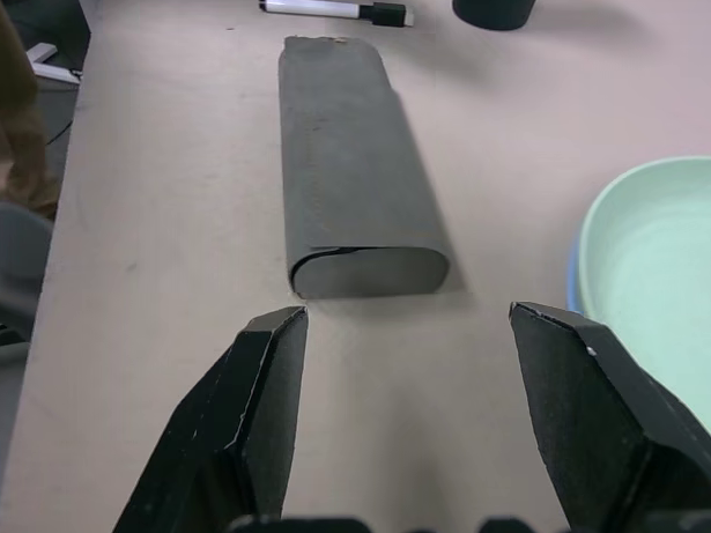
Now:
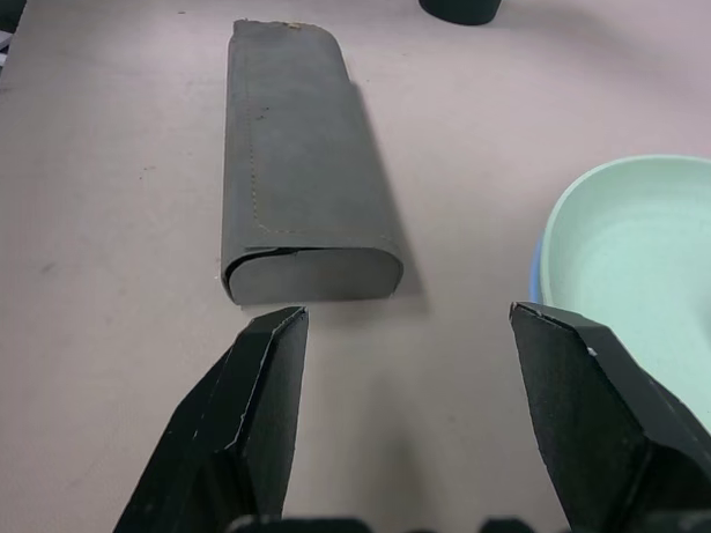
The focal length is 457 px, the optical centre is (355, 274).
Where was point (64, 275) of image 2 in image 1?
[144, 274]
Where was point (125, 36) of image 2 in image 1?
[181, 53]
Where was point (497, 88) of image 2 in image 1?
[531, 92]
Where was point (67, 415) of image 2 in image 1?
[157, 396]
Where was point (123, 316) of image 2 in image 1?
[198, 310]
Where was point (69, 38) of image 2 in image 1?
[132, 57]
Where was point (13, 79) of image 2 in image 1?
[89, 97]
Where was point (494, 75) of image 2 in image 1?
[528, 79]
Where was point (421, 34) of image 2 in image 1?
[456, 40]
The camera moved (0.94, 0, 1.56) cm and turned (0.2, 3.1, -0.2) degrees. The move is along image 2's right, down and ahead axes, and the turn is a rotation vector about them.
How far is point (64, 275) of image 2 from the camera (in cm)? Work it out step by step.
In image 1: (144, 274)
Lens distortion: small
Without the rotation = (144, 274) rotated by (-0.2, -3.1, 0.2) degrees = (113, 275)
Disparity in x = 113 - 64 = 49 px
Pixels from centre = 113 - 355 = -242 px
Depth = (focal length * move right - pixels from centre * move ahead) / disparity = (457 * 0.94 - (-242) * 1.56) / 49 = (429.58 - (-377.52)) / 49 = 807.1 / 49 = 16.5 cm
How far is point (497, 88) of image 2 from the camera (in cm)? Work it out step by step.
In image 1: (531, 92)
Lens distortion: small
Without the rotation = (531, 92) rotated by (-0.2, -3.1, 0.2) degrees = (504, 98)
Disparity in y = 98 - 88 = 10 px
Pixels from centre = 98 - 274 = -176 px
Depth = (focal length * move down - pixels from centre * move ahead) / disparity = (457 * 0 - (-176) * 1.56) / 10 = (0 - (-274.56)) / 10 = 274.56 / 10 = 27.5 cm
